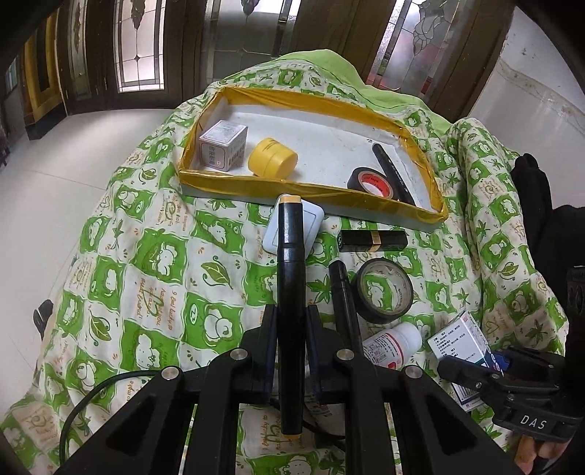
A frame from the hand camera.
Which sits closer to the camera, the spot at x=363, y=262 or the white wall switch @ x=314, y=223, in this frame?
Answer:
The white wall switch @ x=314, y=223 is closer to the camera.
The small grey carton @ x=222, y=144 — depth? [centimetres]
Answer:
Depth: 19.0 centimetres.
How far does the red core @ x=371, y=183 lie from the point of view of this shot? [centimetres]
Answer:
The depth is 25.8 centimetres.
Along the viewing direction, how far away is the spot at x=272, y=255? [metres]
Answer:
It's about 0.189 metres away.
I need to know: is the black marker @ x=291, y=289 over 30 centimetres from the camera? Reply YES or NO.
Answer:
NO
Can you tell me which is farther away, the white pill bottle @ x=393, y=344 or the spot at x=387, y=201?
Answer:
I think the spot at x=387, y=201.
